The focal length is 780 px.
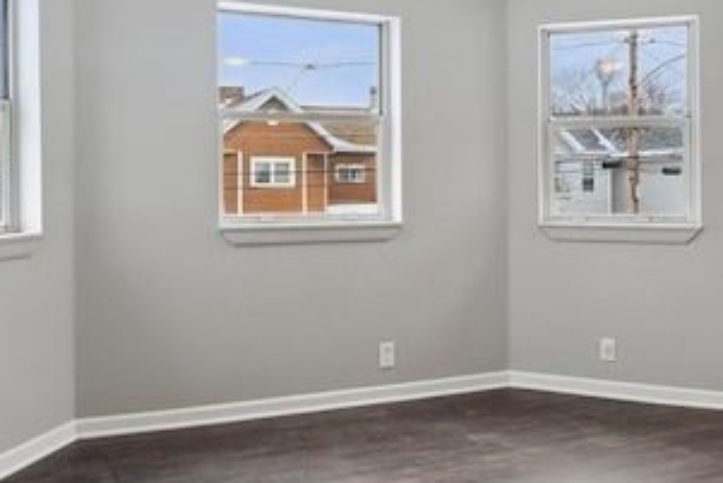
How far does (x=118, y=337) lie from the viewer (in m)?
3.85

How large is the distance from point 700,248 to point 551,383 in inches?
45.5

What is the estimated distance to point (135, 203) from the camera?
383 centimetres

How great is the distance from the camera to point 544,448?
382 centimetres

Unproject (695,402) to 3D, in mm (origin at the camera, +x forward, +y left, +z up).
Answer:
(4580, -1865, -888)

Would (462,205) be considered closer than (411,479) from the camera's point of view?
No

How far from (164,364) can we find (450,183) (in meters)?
1.92

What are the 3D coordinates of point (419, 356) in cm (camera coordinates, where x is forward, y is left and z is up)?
(464, -33, -66)

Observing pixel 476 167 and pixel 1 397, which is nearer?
pixel 1 397

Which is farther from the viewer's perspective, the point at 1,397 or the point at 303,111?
the point at 303,111

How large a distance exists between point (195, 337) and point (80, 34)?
1614 mm

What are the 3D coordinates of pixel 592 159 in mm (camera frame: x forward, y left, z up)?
(4733, -1376, 500)

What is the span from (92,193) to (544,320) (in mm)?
2727

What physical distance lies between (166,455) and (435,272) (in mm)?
1846

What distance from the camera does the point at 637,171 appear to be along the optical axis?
4683 millimetres

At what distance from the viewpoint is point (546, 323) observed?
481 cm

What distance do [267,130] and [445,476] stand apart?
1.97m

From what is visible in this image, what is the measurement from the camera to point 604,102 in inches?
185

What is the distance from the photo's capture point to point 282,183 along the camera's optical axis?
426 cm

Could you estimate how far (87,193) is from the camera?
3.71 metres

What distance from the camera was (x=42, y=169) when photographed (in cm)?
344
